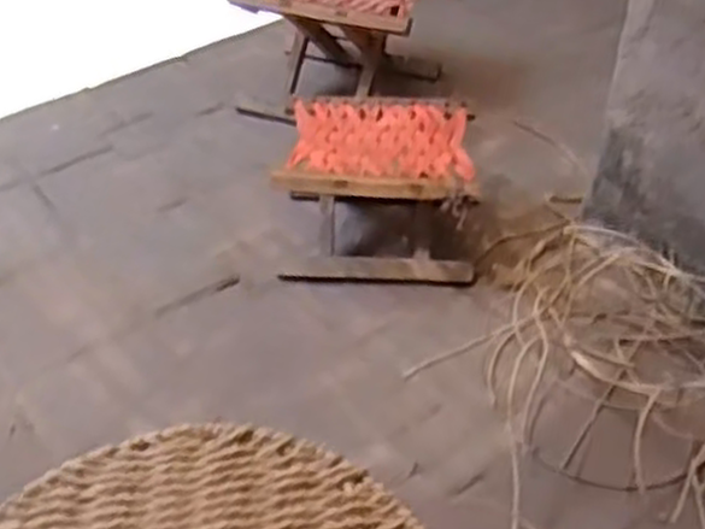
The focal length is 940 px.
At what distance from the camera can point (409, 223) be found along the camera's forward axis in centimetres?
146.5

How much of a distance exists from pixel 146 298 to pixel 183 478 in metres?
0.867

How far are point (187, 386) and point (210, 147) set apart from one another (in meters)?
0.532

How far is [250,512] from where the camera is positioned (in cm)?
48.4

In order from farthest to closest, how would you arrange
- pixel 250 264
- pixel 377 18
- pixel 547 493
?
1. pixel 377 18
2. pixel 250 264
3. pixel 547 493

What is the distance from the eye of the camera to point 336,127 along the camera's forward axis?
1357 millimetres

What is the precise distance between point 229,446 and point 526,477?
0.653 m

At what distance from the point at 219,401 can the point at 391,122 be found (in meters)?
0.478

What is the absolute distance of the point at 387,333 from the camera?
4.242ft

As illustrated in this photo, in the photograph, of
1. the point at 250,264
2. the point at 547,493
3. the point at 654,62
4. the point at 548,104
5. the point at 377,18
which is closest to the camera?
the point at 547,493

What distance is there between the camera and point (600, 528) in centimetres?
107.2

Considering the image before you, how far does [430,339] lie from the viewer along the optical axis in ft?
4.205

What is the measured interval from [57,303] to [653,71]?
875 millimetres

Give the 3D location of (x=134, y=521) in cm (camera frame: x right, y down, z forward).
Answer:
(-11.4, 13.3, 48.9)

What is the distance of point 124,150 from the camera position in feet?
5.370

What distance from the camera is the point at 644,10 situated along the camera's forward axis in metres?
1.204

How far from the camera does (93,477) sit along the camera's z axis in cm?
51.4

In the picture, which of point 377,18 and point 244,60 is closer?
point 377,18

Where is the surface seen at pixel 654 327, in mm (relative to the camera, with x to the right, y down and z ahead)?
(420, 87, 1332)

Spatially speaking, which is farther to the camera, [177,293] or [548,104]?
[548,104]

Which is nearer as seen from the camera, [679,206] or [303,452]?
[303,452]

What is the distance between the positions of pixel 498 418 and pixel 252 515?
28.99 inches

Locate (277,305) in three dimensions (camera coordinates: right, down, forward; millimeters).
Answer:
(-107, 58, 1333)
